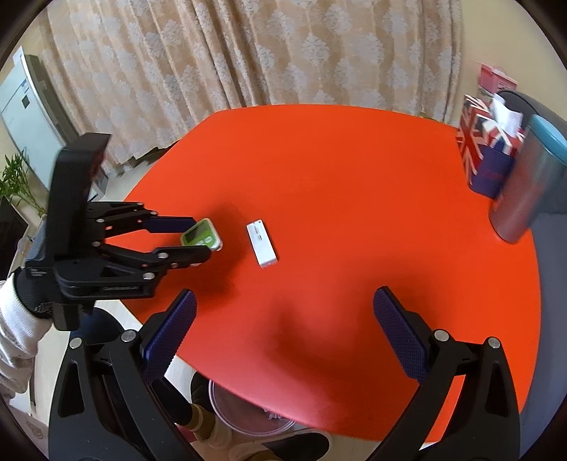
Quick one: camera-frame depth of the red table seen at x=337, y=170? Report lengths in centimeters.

I'd estimate 29.5 cm.

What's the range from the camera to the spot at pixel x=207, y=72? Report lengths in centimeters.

Its depth is about 88.5 cm.

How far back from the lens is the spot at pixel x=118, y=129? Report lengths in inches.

45.7 in from the camera.

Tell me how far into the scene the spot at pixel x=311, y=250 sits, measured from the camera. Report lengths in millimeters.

The camera is 228 mm from the spot at pixel x=311, y=250.

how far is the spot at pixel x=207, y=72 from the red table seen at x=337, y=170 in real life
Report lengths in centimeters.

Around 107.4 cm, point to point.

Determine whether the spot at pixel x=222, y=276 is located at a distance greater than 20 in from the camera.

No.

